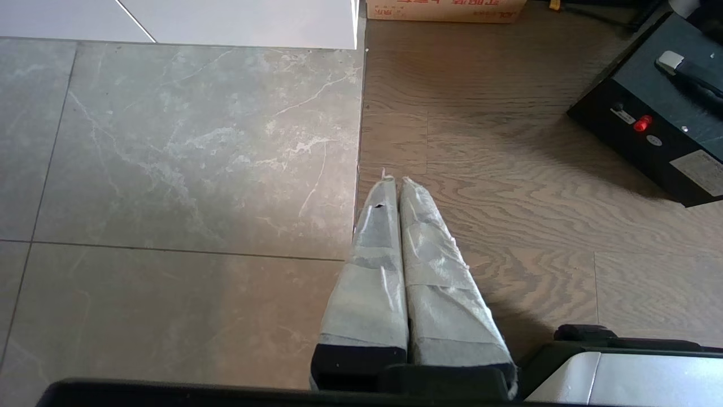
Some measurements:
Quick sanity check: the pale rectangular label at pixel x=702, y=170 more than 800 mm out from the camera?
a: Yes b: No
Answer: b
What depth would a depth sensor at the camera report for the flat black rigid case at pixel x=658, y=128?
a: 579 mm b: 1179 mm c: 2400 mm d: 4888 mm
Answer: a
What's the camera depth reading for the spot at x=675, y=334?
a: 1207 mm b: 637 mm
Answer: b
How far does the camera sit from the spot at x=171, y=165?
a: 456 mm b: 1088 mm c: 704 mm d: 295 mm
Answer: c
